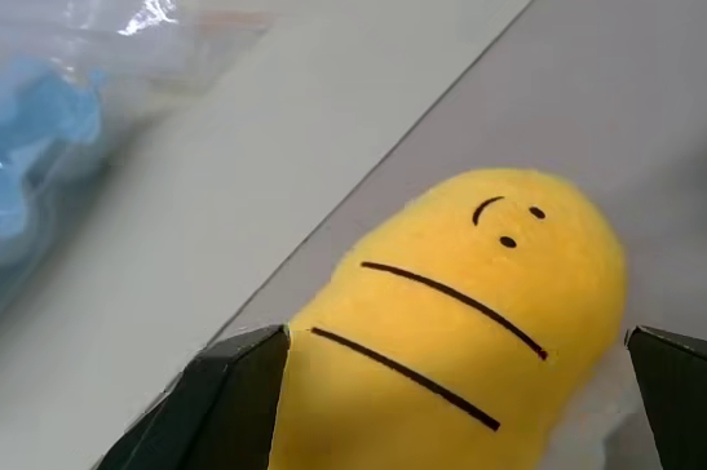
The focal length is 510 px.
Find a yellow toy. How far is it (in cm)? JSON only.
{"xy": [449, 338], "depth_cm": 9.6}
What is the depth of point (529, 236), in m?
0.11
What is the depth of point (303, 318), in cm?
11.1
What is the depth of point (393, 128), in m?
0.20
